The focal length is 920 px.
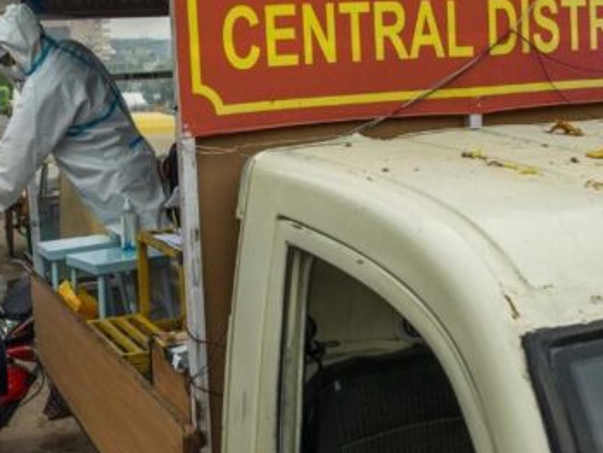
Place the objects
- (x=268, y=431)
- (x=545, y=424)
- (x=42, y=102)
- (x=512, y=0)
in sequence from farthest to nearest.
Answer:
(x=42, y=102)
(x=512, y=0)
(x=268, y=431)
(x=545, y=424)

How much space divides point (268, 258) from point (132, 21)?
4253mm

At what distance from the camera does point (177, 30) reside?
2.45m

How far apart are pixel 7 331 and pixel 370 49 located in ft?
11.5

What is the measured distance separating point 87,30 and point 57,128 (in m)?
1.30

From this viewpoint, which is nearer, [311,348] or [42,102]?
[311,348]

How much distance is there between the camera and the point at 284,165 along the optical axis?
2.26 metres

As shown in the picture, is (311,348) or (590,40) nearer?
(311,348)

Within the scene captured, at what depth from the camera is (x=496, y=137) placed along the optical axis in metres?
2.61

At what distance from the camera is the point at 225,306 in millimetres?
2501

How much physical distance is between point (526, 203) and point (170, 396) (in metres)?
1.40

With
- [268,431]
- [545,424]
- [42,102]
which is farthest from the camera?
[42,102]

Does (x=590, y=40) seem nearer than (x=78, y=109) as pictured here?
Yes

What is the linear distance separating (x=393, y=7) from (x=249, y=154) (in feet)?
2.14

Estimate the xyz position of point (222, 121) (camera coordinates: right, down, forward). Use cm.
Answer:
(-22, -29, 250)

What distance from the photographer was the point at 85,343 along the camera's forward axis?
3.41 metres

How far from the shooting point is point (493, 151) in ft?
7.76

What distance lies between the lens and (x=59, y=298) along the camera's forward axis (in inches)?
155

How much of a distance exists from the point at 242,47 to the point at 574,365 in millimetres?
1406

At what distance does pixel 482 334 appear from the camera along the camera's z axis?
147 cm

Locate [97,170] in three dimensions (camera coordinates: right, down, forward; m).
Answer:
(-1.08, -0.30, 4.76)

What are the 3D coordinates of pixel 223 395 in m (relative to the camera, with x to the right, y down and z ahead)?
(-0.21, 0.45, 2.45)

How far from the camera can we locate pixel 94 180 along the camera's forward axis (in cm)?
476
